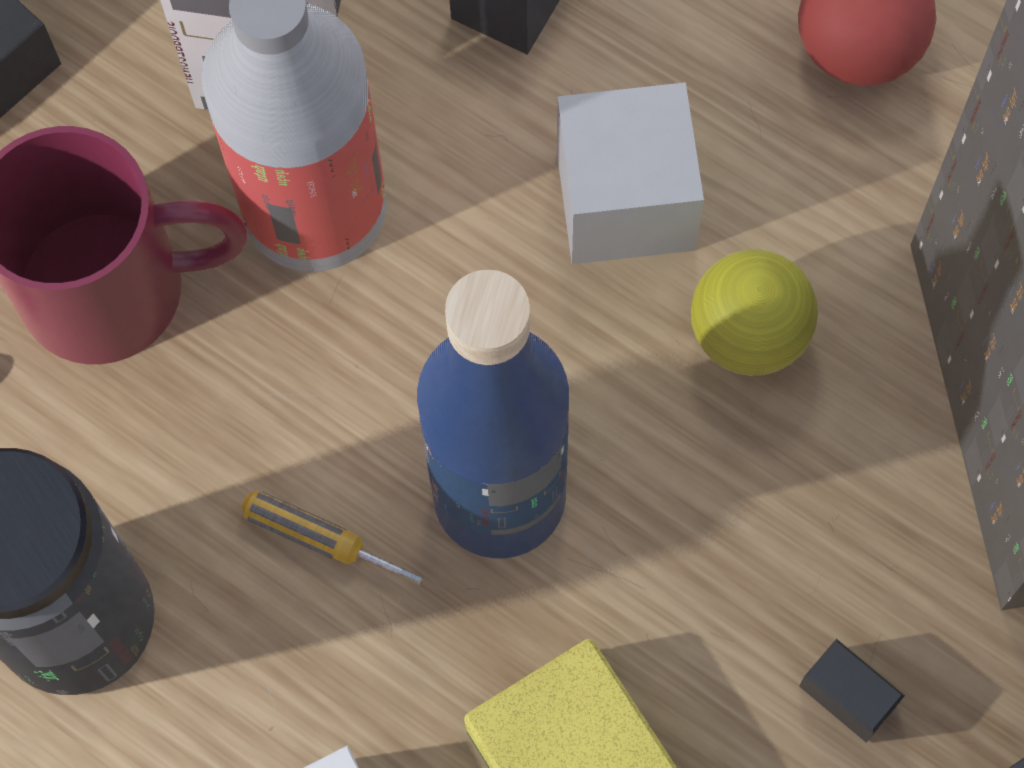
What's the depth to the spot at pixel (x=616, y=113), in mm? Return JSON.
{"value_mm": 1019}
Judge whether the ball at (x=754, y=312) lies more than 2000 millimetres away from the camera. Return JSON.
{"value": false}
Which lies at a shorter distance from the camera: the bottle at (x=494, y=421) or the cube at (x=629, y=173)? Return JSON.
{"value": "bottle"}
